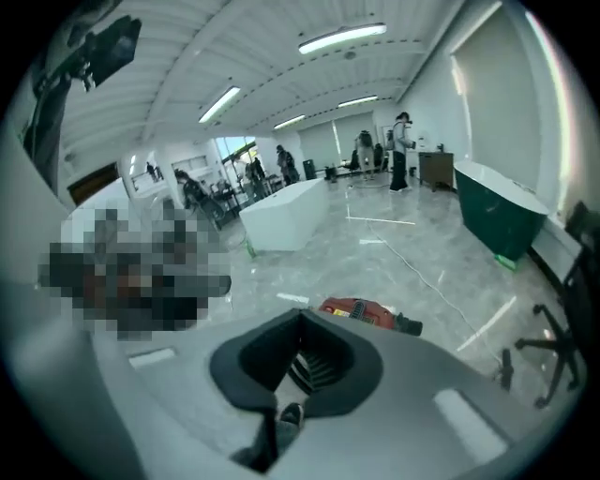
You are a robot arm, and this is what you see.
### Tell me: the surface at 412,190 or the surface at 290,241, which is nearer the camera?
1. the surface at 290,241
2. the surface at 412,190
1

### In the actual world, the surface at 290,241 is how far from the surface at 351,166?
1. 3.1 m
2. 9.7 m
3. 5.5 m
3

### Depth estimate for the surface at 258,210, please.
1. 1.6 m
2. 0.9 m
1

### Camera distance of the surface at 383,130?
1. 4.3 m
2. 0.9 m
3. 2.6 m
4. 1.6 m
1

